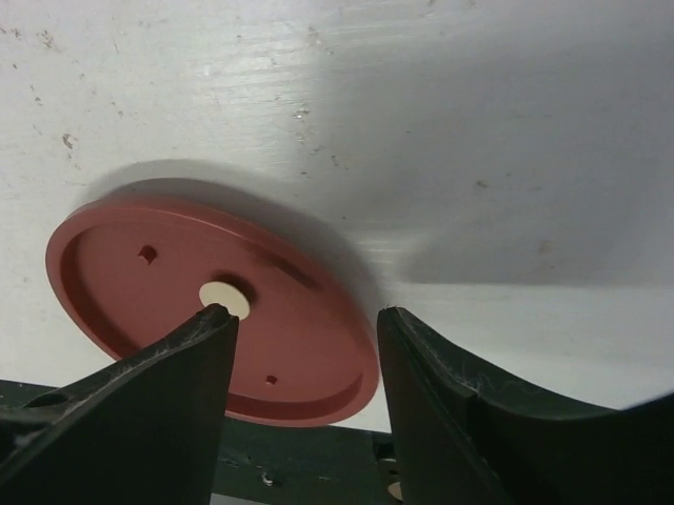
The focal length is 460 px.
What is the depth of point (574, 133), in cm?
11.1
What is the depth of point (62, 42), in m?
0.13
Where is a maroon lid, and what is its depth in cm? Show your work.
Pixel: (138, 249)
Edge pixels: (58, 227), (376, 388)
Span in the image = √((376 − 58)² + (388 − 227)²) = 356 px
Real span ≈ 14.1 cm
Distance from the camera = focal length × real span ÷ span in the image = 460 × 14.1 ÷ 356 = 18.2 cm
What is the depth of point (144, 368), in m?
0.09
